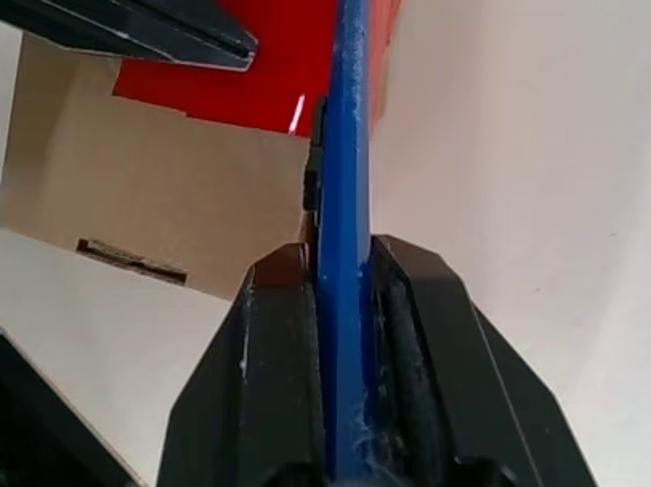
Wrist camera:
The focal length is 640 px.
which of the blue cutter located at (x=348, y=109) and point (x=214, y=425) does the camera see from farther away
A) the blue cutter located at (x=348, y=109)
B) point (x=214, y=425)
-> A) the blue cutter located at (x=348, y=109)
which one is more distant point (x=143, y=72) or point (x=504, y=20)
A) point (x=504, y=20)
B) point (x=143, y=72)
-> A) point (x=504, y=20)
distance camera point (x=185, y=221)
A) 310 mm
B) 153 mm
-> B) 153 mm
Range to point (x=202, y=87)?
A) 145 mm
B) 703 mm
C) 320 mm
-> A) 145 mm
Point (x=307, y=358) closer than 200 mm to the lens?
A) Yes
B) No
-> A) Yes
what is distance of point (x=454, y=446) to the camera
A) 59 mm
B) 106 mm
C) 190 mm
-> A) 59 mm
